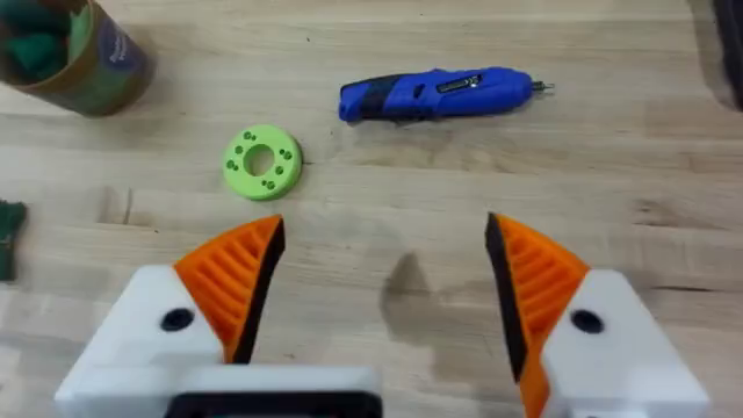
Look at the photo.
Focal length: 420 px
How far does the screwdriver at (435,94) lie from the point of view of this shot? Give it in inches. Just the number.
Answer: 17.4
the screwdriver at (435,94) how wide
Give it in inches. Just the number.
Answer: 2.0
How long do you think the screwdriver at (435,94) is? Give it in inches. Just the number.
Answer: 8.8
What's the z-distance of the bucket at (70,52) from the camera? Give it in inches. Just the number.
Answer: 19.1
